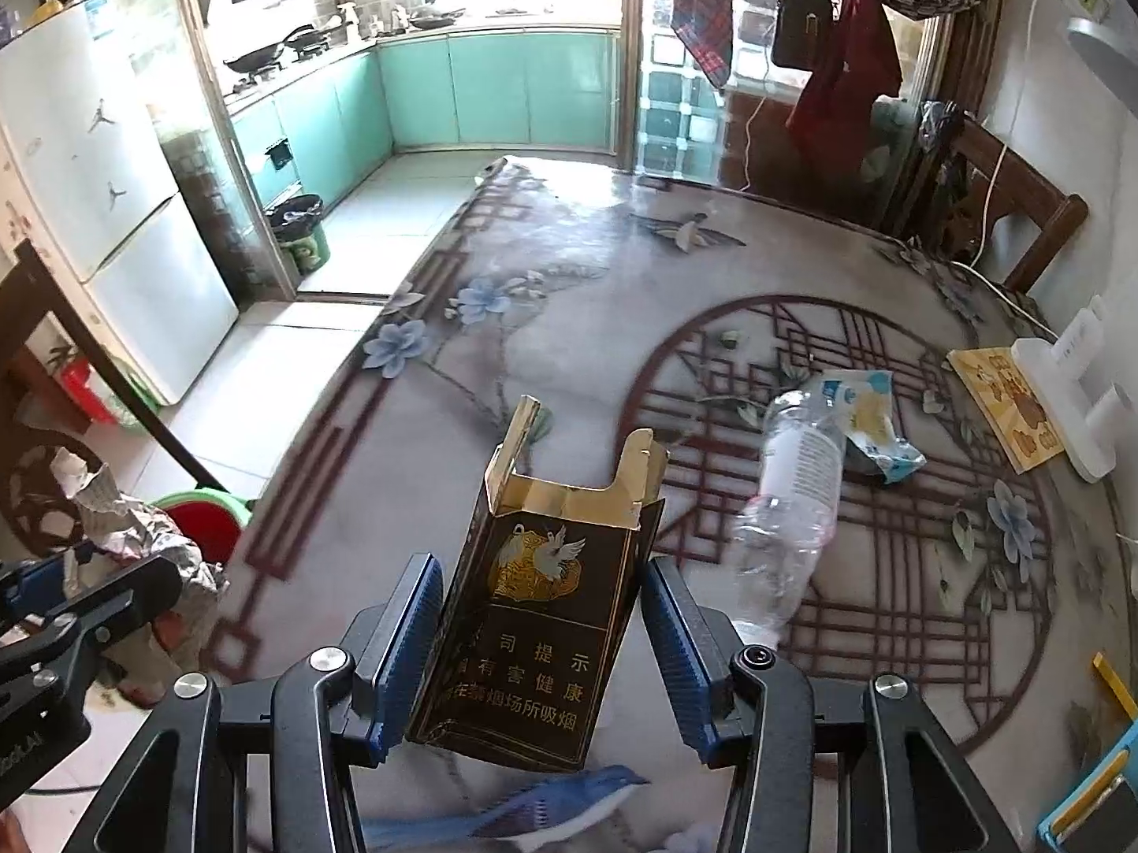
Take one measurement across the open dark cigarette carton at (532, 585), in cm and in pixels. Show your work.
Real span ≈ 4.2 cm
Edge pixels: (458, 563), (630, 615)
Span in pixels = √((630 − 458)² + (615 − 563)²) = 180 px
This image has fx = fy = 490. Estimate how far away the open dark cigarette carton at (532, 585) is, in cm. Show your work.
Depth = focal length × real span ÷ span in pixels = 490 × 4.2 ÷ 180 = 11.4 cm
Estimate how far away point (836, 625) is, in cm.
24.3
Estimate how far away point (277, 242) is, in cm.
150.9
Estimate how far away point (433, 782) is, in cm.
20.8
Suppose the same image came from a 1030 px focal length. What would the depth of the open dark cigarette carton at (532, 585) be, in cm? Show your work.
Depth = focal length × real span ÷ span in pixels = 1030 × 4.2 ÷ 180 = 24.0 cm
